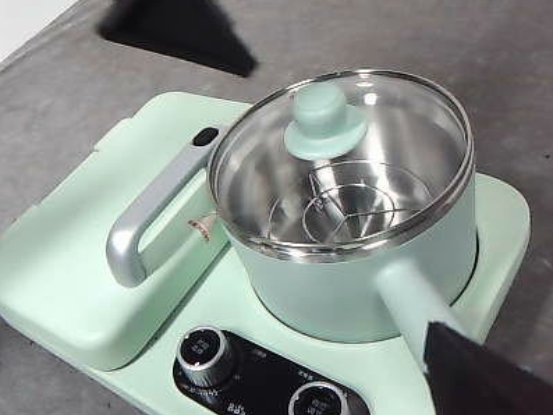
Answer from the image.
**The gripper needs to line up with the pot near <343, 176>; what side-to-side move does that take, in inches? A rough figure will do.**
Right: 3 inches

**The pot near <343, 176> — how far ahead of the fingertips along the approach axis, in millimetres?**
270 millimetres

